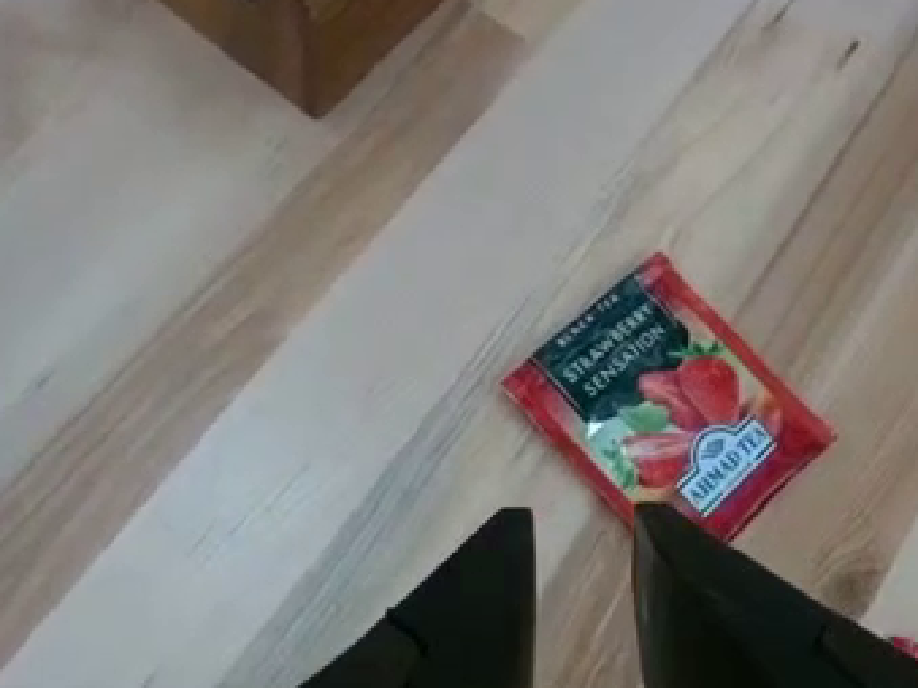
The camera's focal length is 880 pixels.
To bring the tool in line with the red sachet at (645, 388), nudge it right.
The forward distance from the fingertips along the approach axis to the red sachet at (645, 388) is 13.9 centimetres.
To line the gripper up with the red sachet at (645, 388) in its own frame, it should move 2.8 centimetres right and 2.8 centimetres down.
